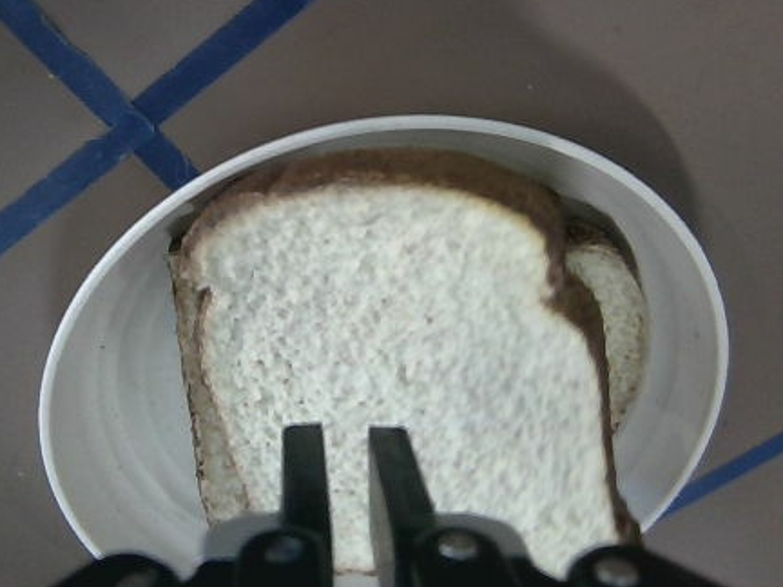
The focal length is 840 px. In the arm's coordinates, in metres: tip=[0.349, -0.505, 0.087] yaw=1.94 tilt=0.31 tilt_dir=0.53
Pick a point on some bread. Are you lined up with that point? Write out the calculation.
Bread: at (361, 288)
Spot straight below the gripper: (318, 321)
Gap right in the picture ≈ 0.010 m
Gap up in the picture ≈ 0.008 m
Picture right, in the arm's axes = (cos(yaw), sin(yaw)) = (cos(1.94), sin(1.94)) = (-0.361, 0.933)
Picture up, in the arm's axes = (-sin(yaw), cos(yaw)) = (-0.933, -0.361)
Move = gap right × picture right + gap up × picture up = 0.010 × (-0.361, 0.933) + 0.008 × (-0.933, -0.361) = (-0.011, 0.006) m
Target = tip + move = (0.349, -0.505) + (-0.011, 0.006) = (0.338, -0.499) m
Distance to move = √((-0.011)² + 0.006²) = 0.013 m
Lined up (within 0.02 m)? 0.013 < 0.02, so yes
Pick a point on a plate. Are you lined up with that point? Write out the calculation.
Plate: at (116, 421)
Spot straight below the gripper: (318, 321)
Gap right in the picture ≈ -0.058 m
Gap up in the picture ≈ -0.050 m
Picture right, in the arm's axes = (cos(yaw), sin(yaw)) = (cos(1.94), sin(1.94)) = (-0.361, 0.933)
Picture up, in the arm's axes = (-sin(yaw), cos(yaw)) = (-0.933, -0.361)
Move = gap right × picture right + gap up × picture up = -0.058 × (-0.361, 0.933) + (-0.050) × (-0.933, -0.361) = (0.068, -0.036) m
Target = tip + move = (0.349, -0.505) + (0.068, -0.036) = (0.417, -0.541) m
Distance to move = √(0.068² + (-0.036)²) = 0.077 m
Lined up (within 0.02 m)? 0.077 ≥ 0.02, so no
